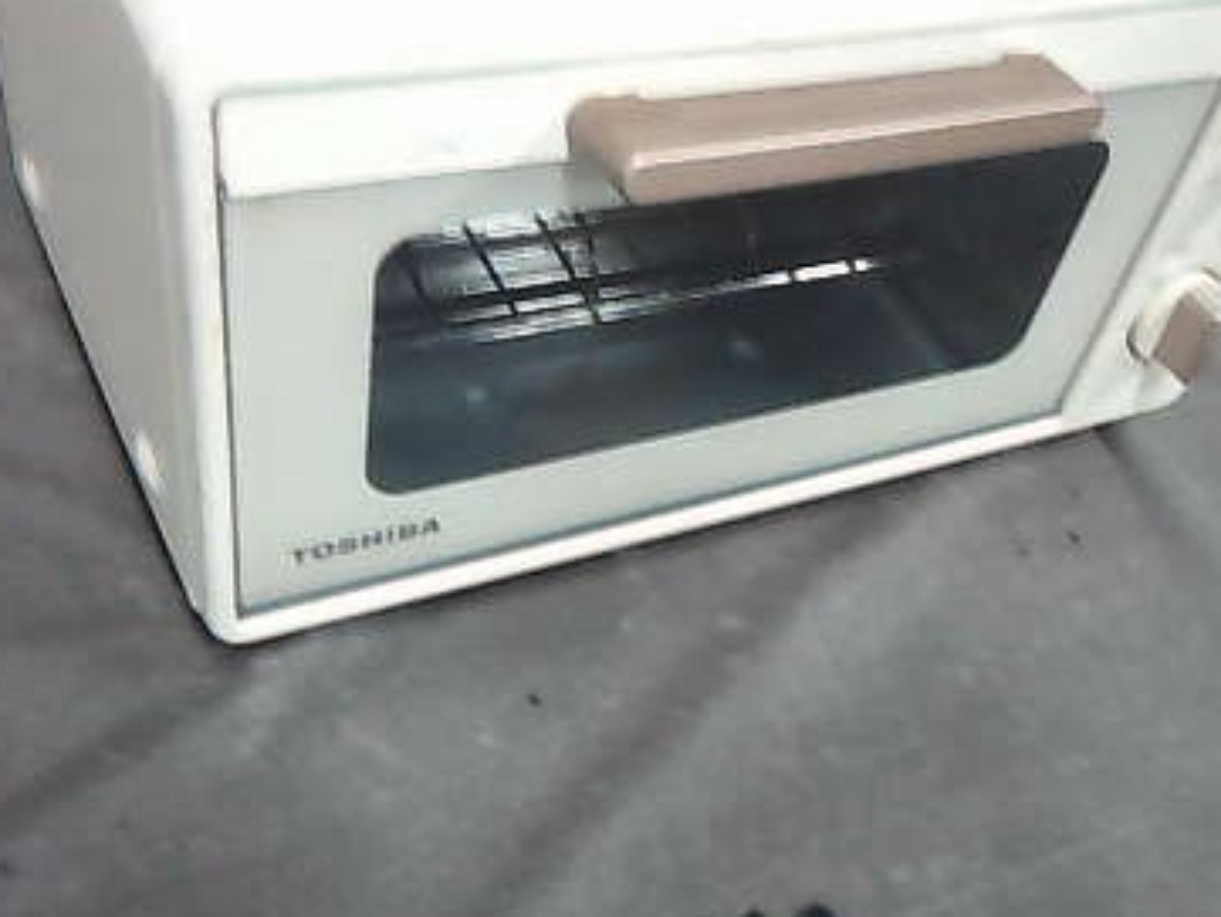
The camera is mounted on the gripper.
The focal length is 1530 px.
To grasp the handle, the gripper must open about twenty-two millimetres.
In camera coordinates, the handle has a depth of three hundred thirty-two millimetres.
